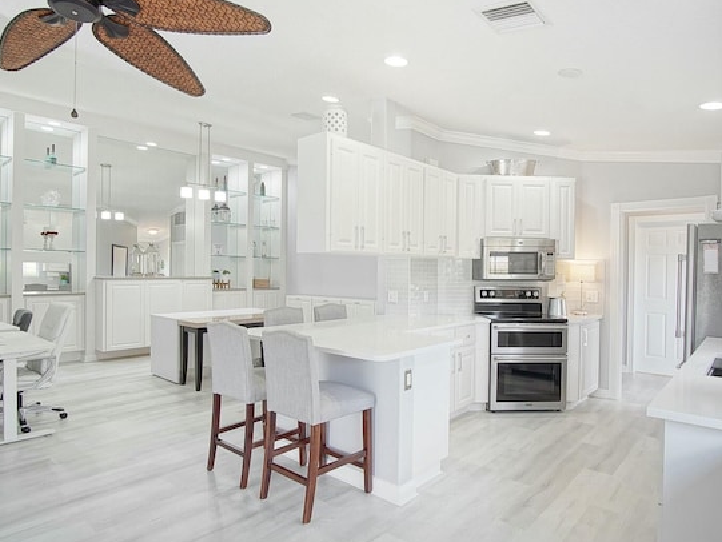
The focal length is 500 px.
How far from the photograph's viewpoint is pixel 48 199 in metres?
6.29

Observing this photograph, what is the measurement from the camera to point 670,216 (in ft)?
20.2

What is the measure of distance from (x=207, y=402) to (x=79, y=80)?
340cm

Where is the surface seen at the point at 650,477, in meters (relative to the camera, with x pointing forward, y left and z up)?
(3.18, -1.87, -1.33)

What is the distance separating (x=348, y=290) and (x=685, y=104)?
4.20 meters

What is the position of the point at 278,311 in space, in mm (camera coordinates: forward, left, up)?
(4090, 671, -331)

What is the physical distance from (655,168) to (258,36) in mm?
4314

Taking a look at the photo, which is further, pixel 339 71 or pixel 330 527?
pixel 339 71

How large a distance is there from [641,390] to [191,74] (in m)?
5.60

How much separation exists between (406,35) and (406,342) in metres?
1.86

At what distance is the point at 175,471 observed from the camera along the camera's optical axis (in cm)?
320

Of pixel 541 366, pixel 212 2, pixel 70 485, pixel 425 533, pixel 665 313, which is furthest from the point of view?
pixel 665 313

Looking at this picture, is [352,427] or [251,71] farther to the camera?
[251,71]

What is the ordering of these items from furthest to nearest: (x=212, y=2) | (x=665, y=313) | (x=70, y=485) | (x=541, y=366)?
(x=665, y=313)
(x=541, y=366)
(x=70, y=485)
(x=212, y=2)

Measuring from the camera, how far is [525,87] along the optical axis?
12.4ft

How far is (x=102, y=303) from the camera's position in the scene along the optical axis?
21.0 feet

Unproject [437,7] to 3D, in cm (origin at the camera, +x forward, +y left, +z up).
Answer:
(270, -41, 143)

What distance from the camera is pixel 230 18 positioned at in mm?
1882

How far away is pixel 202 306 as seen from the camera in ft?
24.1

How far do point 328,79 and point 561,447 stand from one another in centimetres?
333

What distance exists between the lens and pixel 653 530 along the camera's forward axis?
99.8 inches

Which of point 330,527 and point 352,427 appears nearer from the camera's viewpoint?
point 330,527

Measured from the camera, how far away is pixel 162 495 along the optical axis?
287cm
